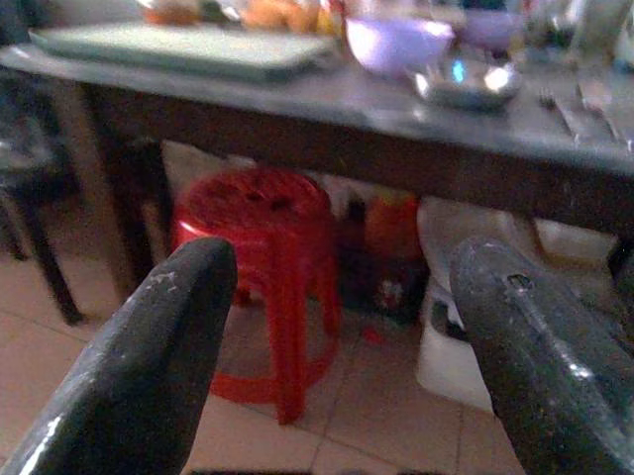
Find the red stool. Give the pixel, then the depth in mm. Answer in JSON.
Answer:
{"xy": [259, 208], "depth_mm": 720}

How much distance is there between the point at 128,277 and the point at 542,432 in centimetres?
80.6

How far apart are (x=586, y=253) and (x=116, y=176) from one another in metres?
0.99

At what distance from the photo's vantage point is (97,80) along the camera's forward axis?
50.2 cm

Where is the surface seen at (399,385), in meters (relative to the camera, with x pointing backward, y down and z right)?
(-0.956, 0.354, 0.187)

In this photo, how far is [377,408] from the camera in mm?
912

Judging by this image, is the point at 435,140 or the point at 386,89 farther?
the point at 386,89

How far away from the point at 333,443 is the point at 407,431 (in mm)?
164

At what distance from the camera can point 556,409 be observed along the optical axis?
0.06m

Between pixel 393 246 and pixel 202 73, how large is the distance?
679 millimetres

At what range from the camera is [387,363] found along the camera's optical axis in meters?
1.00

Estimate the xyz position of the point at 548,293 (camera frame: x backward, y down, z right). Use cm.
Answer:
(-7.3, 1.0, 4.1)

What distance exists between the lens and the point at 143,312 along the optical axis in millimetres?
65

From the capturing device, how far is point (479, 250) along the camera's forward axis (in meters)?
0.09

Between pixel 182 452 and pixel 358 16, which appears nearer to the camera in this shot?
pixel 182 452

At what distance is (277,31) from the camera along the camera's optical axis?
2.292ft

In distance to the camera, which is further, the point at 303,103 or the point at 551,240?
the point at 551,240

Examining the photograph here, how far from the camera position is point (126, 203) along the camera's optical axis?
2.237ft
